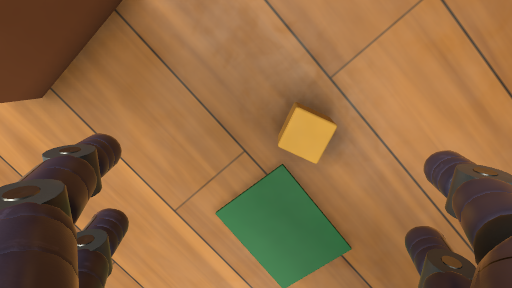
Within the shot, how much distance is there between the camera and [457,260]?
0.125 m

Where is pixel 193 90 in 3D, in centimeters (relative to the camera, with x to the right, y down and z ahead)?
(-7.9, -6.8, 35.4)

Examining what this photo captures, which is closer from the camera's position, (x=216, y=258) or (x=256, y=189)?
(x=256, y=189)

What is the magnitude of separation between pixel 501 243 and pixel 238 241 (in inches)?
14.48

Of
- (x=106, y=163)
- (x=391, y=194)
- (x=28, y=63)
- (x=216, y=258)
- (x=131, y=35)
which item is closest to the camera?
(x=106, y=163)

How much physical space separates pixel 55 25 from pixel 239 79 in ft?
0.650

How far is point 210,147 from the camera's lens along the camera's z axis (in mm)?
372

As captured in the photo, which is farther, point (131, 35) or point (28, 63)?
point (131, 35)

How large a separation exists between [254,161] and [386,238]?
21.1cm

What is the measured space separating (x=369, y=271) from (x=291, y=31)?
13.55 inches

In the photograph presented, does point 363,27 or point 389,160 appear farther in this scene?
point 389,160

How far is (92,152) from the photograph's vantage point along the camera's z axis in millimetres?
117

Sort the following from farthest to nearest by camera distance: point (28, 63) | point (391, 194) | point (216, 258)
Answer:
point (216, 258)
point (391, 194)
point (28, 63)

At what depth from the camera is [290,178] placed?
1.201ft

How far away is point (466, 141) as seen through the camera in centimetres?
33.8

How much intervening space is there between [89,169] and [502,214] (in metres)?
0.142

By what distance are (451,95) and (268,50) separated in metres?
0.221

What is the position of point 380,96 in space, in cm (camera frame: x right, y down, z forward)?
(15.0, -5.7, 33.4)

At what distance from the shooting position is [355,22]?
316mm

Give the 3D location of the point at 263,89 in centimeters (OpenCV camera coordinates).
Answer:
(0.9, -6.8, 34.5)

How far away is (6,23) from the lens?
23.9cm

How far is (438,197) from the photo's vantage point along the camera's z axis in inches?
14.17

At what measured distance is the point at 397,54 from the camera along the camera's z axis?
320 millimetres
